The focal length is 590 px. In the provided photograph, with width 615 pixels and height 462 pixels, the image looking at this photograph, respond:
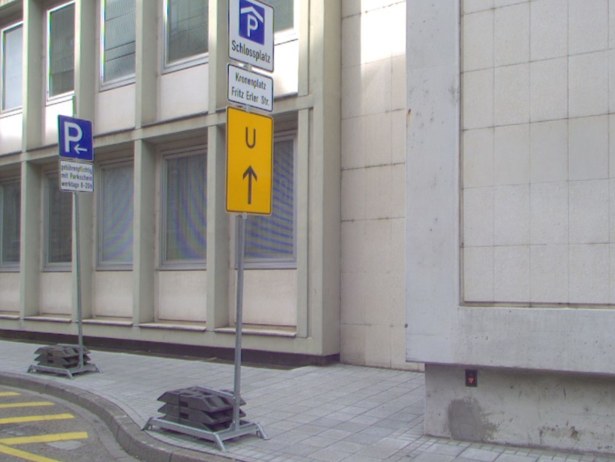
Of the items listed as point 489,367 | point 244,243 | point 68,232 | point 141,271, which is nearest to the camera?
point 489,367

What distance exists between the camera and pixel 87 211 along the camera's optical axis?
1268cm

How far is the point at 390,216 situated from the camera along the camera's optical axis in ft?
29.8

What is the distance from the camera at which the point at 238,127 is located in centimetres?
524

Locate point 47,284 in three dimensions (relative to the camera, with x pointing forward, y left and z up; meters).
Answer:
(13.67, 6.00, -1.19)

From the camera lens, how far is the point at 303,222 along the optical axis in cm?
936

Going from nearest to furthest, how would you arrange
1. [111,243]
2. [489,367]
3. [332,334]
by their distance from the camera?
[489,367] < [332,334] < [111,243]

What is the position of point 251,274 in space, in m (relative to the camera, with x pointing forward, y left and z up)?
(10.33, 0.97, -0.74)

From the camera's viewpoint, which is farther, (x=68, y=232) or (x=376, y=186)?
(x=68, y=232)

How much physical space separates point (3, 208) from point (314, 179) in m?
9.58

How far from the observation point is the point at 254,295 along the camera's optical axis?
33.7ft

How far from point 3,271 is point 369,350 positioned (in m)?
10.3

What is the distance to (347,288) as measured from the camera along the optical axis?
9447 mm

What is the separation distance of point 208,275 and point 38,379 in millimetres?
3245

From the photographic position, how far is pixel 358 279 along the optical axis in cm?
935

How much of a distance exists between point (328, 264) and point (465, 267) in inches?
161

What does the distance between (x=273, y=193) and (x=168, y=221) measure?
21.4 ft

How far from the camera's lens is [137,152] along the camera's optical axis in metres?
11.7

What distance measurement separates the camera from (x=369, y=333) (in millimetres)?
9141

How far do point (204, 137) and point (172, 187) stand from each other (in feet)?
4.45

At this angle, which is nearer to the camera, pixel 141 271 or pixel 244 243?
pixel 244 243

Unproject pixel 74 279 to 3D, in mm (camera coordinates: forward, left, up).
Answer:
(12579, 4930, -982)

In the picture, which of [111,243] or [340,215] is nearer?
[340,215]
